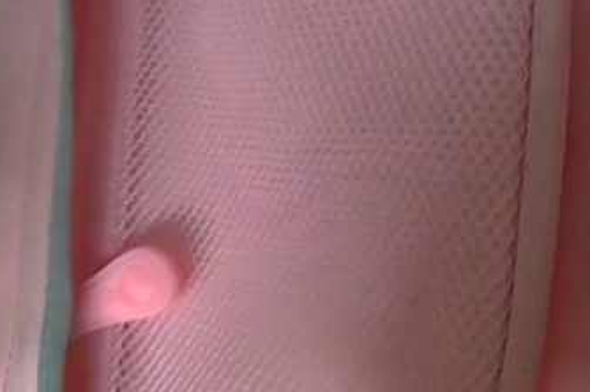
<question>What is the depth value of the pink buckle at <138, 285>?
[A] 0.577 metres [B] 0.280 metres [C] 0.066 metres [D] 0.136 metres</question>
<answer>D</answer>
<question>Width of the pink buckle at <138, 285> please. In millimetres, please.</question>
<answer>13 millimetres</answer>
